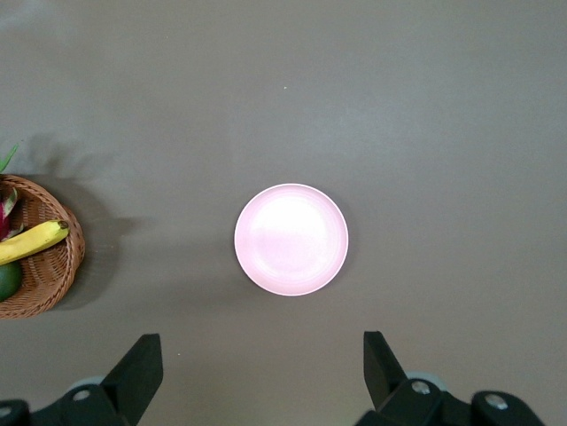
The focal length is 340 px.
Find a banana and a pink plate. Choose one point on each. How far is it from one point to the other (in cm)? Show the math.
Banana: pixel (46, 234), depth ≈ 52.0 cm
Pink plate: pixel (290, 234), depth ≈ 61.0 cm
Difference in the image plane ≈ 37.4 cm
Depth difference = 61.0 − 52.0 = 9.0 cm
Straight-line distance = √(difference in the image plane² + depth difference²) = √(37.4² + 9.0²) = 38.5 cm
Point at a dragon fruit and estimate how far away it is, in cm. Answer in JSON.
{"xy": [9, 203], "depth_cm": 56.1}
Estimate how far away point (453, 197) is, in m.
0.601
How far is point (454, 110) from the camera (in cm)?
58.6
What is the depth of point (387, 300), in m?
0.623
